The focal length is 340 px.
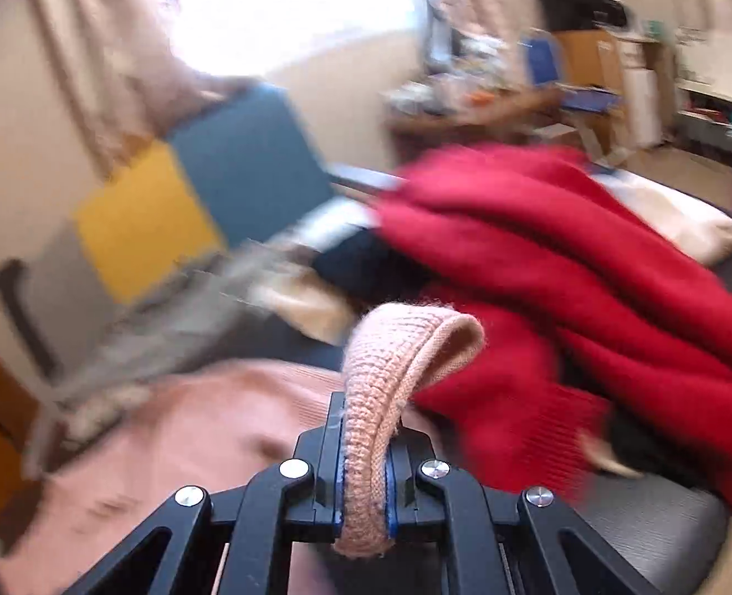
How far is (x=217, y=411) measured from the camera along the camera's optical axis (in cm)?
33.1

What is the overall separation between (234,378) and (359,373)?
1.030ft

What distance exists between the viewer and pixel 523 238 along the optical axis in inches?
9.28

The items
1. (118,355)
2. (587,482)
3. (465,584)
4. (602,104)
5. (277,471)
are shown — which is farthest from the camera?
(602,104)

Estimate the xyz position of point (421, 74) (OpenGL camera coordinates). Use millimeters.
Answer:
(234, 925, -1189)

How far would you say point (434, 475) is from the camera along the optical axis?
0.070 meters

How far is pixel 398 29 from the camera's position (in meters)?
1.099

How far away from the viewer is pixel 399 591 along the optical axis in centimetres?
16.1

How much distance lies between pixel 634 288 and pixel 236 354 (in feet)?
1.459

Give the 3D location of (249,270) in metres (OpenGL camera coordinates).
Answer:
(-0.268, 0.063, -0.756)

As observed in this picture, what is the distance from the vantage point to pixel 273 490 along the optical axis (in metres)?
0.063

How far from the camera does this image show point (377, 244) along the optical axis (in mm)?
373

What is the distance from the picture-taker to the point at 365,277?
0.361 m

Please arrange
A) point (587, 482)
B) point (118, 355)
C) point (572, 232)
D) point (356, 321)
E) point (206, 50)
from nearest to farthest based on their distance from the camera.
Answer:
point (587, 482), point (572, 232), point (356, 321), point (118, 355), point (206, 50)

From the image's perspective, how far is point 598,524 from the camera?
0.473 ft

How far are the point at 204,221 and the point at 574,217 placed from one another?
90.6cm

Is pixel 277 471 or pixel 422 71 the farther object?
pixel 422 71

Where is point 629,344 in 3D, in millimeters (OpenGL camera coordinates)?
(167, -28, -169)

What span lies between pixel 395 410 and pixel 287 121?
99.7 centimetres

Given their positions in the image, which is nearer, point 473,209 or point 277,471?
point 277,471

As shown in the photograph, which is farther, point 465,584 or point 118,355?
point 118,355

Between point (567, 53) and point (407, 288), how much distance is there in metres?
1.910

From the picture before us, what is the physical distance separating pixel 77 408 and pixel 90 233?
20.05 inches
